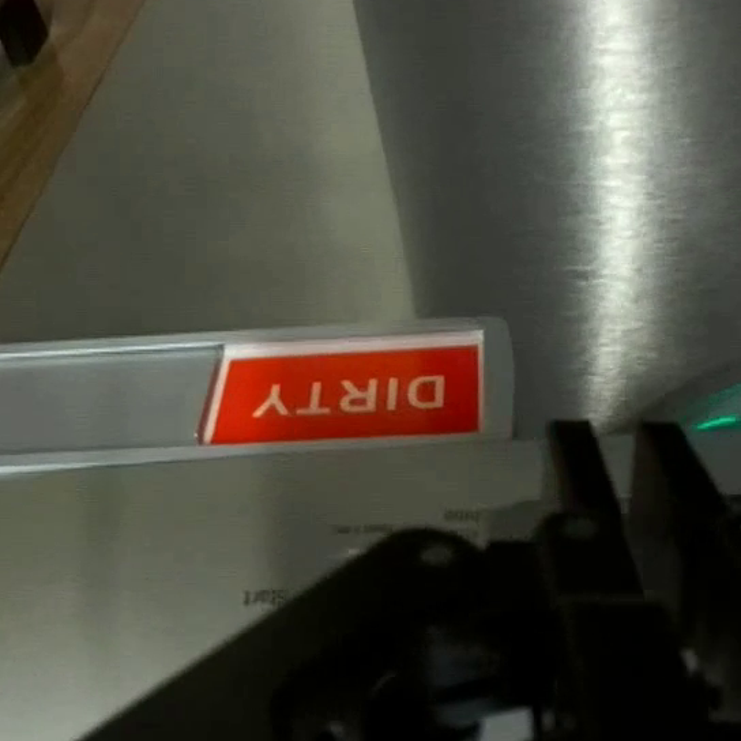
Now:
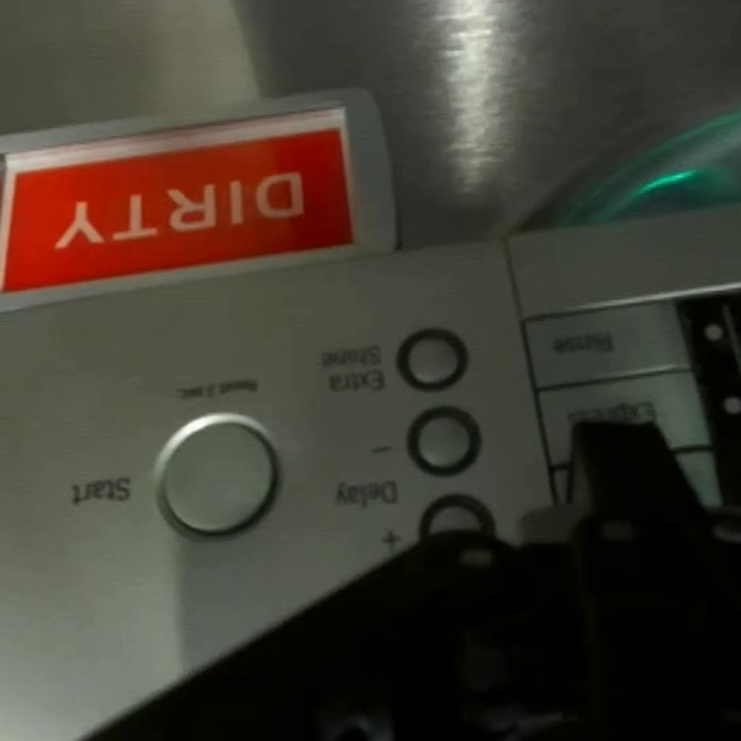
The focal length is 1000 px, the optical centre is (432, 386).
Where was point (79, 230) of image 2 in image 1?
[271, 405]
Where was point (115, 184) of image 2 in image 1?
[302, 373]
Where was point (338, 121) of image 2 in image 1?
[477, 340]
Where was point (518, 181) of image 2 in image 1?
[615, 397]
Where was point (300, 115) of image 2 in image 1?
[448, 333]
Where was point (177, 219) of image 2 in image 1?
[346, 403]
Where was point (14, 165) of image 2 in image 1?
[230, 353]
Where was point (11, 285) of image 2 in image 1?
[217, 440]
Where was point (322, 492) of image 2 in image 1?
hidden
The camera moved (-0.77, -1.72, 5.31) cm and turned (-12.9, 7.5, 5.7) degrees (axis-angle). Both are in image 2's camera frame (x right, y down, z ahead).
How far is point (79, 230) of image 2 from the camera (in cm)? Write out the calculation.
In image 1: (271, 405)
Lens distortion: small
With the camera's turn undone = (271, 405) rotated by (12.9, -7.5, -5.7) degrees = (119, 198)
Parallax in x = 119 - 79 = 40 px
Pixels from centre = 119 - 432 = -313 px
Depth = (focal length * move right - pixels from centre * move ahead) / parallax = (1000 * (-0.77) - (-313) * 5.31) / 40 = (-770 - (-1662.03)) / 40 = 892.03 / 40 = 22.3 cm
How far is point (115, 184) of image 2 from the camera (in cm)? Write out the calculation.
In image 1: (302, 373)
Lens distortion: small
With the camera's turn undone = (302, 373) rotated by (12.9, -7.5, -5.7) degrees = (148, 161)
Parallax in x = 148 - 115 = 33 px
Pixels from centre = 148 - 432 = -284 px
Depth = (focal length * move right - pixels from centre * move ahead) / parallax = (1000 * (-0.77) - (-284) * 5.31) / 33 = (-770 - (-1508.04)) / 33 = 738.04 / 33 = 22.4 cm
